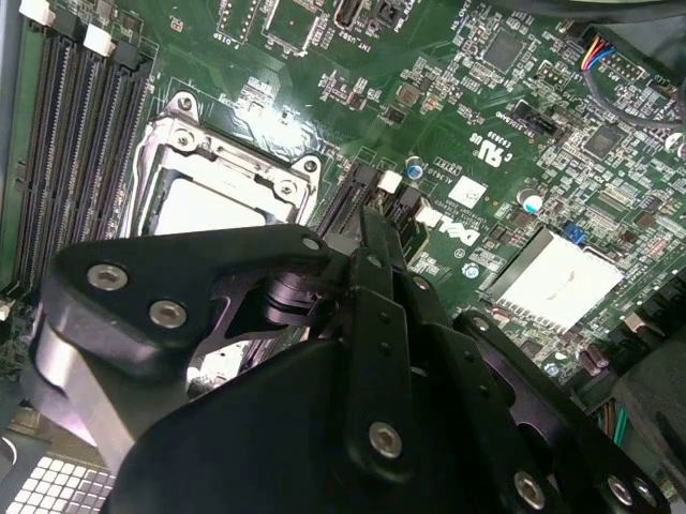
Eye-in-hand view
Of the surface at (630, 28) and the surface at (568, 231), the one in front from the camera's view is the surface at (630, 28).
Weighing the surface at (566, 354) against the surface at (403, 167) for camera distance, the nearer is the surface at (403, 167).
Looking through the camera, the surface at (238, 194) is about 18.5 cm away.
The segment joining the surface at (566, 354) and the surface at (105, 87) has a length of 26.3 cm.
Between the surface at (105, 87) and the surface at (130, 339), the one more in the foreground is the surface at (130, 339).
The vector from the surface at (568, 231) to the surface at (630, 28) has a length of 8.2 cm.
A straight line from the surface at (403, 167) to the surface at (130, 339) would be 14.0 cm long.
